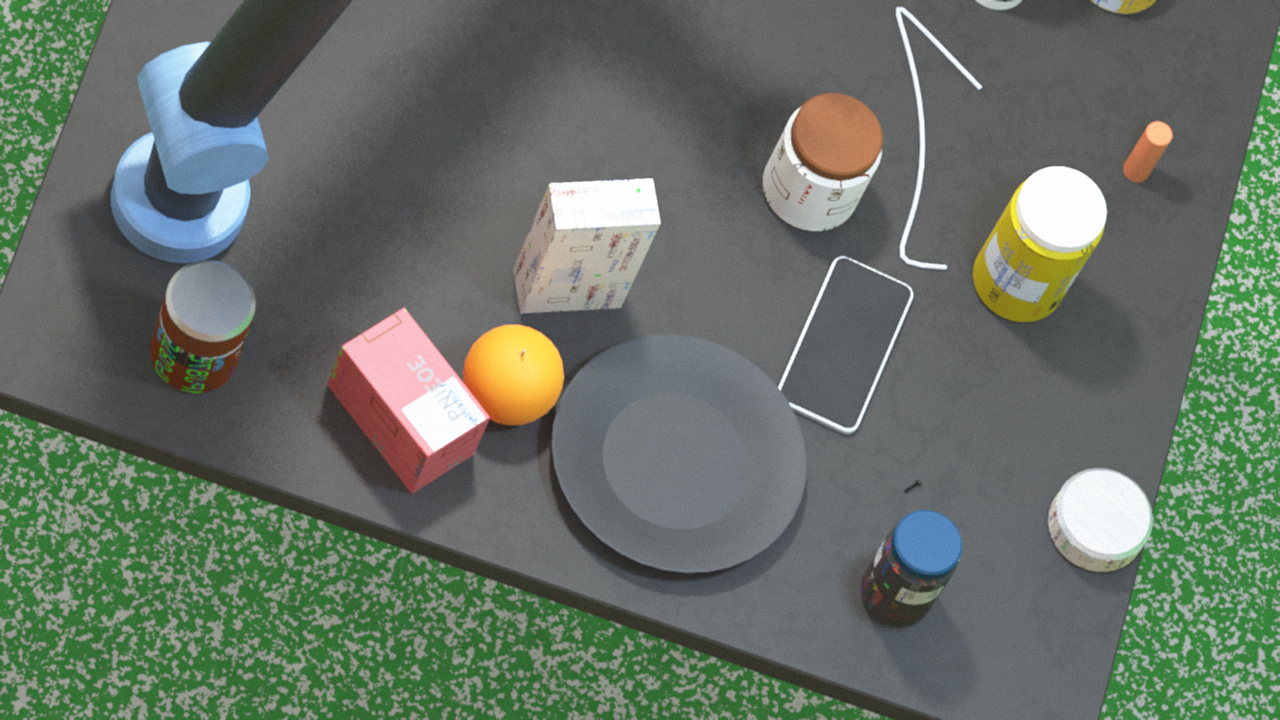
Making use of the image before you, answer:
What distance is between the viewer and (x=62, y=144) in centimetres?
463.3

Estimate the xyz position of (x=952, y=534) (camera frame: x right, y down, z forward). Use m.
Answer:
(0.259, 0.144, 4.524)

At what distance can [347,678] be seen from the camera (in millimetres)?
5329

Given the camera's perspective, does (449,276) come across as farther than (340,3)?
Yes

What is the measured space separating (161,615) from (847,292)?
3.054 feet

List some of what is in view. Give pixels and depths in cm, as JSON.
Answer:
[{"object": "can", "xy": [202, 326], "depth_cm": 446.5}, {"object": "jar", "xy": [1040, 244], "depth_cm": 462.8}]

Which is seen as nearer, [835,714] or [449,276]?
[449,276]

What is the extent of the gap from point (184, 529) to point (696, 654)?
0.521 m

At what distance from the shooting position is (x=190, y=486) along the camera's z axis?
5.381m

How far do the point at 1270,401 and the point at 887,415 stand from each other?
1083 mm

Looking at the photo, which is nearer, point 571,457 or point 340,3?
point 340,3

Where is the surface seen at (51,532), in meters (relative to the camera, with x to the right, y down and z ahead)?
(-0.574, 0.168, 5.330)

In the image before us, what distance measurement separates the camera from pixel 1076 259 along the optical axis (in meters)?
4.643

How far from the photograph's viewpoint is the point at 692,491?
4.612 m

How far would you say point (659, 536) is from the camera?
4583mm

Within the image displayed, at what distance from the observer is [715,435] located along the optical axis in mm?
4639

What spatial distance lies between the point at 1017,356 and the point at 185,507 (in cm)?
101.1

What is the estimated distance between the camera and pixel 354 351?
452.0cm
